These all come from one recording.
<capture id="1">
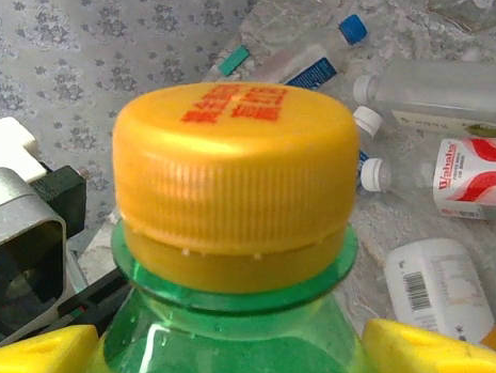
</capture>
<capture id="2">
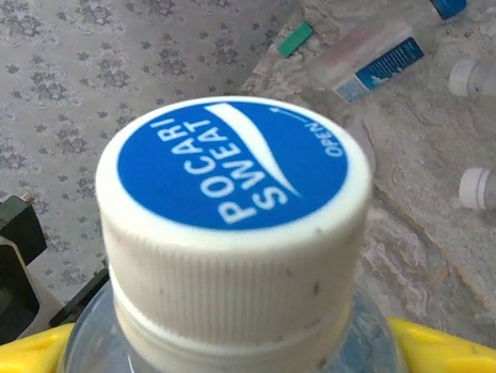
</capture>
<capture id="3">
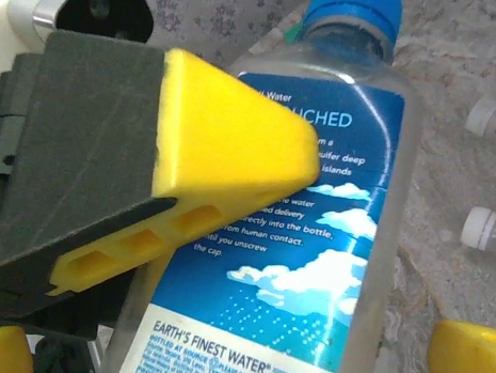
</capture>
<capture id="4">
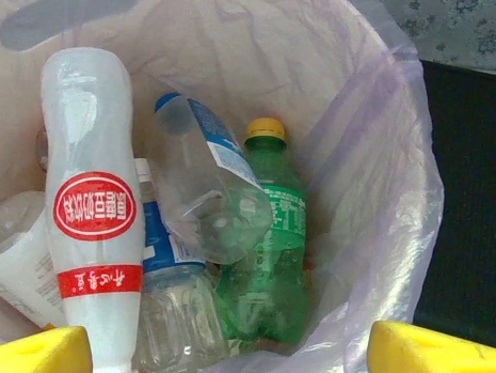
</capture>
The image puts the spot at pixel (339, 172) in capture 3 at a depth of 3.6 in.
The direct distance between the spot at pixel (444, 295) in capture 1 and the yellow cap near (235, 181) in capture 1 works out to 12.7 in.
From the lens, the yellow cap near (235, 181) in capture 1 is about 2.2 in away.
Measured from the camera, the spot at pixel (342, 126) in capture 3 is 3.8 in away.
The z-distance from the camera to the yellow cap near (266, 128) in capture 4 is 12.5 in.
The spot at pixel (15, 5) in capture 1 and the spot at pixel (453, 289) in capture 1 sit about 23.3 in from each other.
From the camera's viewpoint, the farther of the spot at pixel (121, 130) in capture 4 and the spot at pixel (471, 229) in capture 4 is the spot at pixel (471, 229) in capture 4.
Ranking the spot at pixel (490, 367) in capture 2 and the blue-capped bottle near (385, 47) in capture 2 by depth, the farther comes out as the blue-capped bottle near (385, 47) in capture 2.
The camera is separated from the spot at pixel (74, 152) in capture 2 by 23.6 in.
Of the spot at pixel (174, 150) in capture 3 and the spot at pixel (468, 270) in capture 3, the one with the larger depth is the spot at pixel (468, 270) in capture 3.
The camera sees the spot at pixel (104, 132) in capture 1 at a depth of 26.7 in.
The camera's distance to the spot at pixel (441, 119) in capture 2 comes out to 16.0 in.
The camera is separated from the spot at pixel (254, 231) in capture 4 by 10.1 in.
